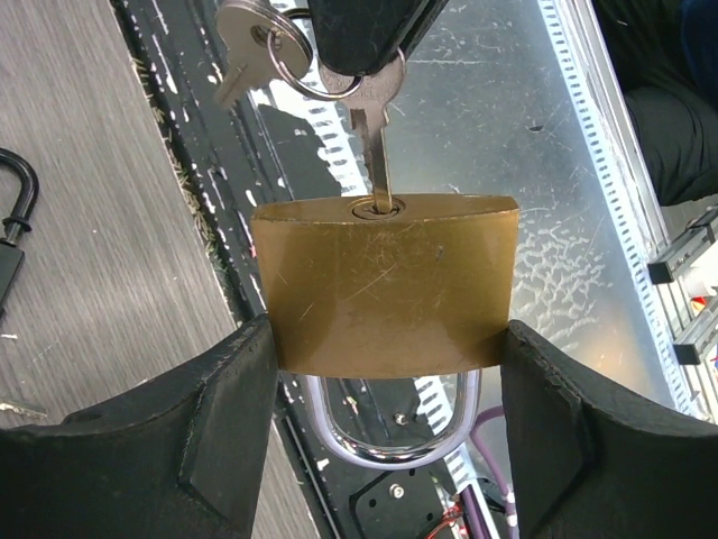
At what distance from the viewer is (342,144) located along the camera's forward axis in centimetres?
39.6

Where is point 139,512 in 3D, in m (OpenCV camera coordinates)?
(-0.030, 0.033, 0.068)

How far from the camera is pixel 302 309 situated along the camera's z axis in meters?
0.129

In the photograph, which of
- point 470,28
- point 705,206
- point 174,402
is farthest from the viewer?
point 705,206

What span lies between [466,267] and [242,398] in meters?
0.061

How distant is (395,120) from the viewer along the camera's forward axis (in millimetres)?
427

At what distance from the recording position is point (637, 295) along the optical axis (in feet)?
1.923

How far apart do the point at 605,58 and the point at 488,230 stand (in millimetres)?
655

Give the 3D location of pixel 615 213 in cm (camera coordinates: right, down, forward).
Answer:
(32.2, -7.0, 58.7)

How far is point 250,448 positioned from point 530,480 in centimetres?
6.5

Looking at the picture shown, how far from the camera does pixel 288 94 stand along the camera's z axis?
0.377 metres

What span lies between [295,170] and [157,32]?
128 millimetres

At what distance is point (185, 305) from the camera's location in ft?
1.052

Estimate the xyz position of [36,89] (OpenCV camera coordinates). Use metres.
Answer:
(-0.189, -0.106, 0.296)

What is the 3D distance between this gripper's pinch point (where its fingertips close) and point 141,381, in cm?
21.2

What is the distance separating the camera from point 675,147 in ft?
2.317

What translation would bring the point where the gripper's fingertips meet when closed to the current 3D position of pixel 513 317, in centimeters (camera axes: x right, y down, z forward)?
(14.4, 2.8, 31.7)

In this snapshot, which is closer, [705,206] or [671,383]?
[671,383]

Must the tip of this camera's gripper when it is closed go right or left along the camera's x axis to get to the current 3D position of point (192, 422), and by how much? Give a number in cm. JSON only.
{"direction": "left", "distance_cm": 3.6}

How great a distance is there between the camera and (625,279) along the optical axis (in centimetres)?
57.8

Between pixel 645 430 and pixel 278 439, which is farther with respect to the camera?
pixel 278 439

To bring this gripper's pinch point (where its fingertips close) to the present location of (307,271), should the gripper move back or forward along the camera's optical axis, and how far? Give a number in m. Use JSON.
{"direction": "back", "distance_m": 0.026}

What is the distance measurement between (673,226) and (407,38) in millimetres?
741

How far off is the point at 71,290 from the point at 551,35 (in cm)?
57.2

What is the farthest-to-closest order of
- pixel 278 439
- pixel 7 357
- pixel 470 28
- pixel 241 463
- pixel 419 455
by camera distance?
pixel 470 28, pixel 278 439, pixel 7 357, pixel 419 455, pixel 241 463

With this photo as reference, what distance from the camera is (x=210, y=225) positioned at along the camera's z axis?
0.338 m

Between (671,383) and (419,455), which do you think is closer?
(419,455)
